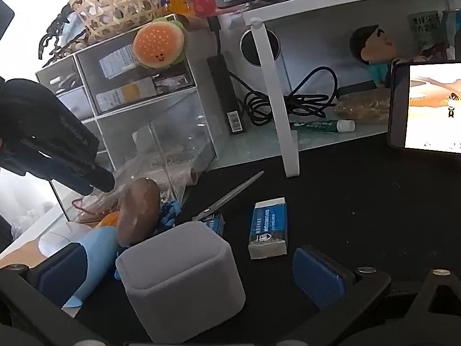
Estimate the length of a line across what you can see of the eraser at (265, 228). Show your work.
Physical size ≈ 2.4 cm
Opposite edges: (250, 228), (287, 228)
Apparent size = 287 - 250 = 37 px
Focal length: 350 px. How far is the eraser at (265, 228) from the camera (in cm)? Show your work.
Distance = focal length · physical size / apparent size = 350 · 2.4 / 37 = 22.7 cm
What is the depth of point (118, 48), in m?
0.397
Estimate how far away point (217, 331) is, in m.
0.159
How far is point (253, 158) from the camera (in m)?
0.387
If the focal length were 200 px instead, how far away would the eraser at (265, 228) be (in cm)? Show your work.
Distance = focal length · physical size / apparent size = 200 · 2.4 / 37 = 13.0 cm
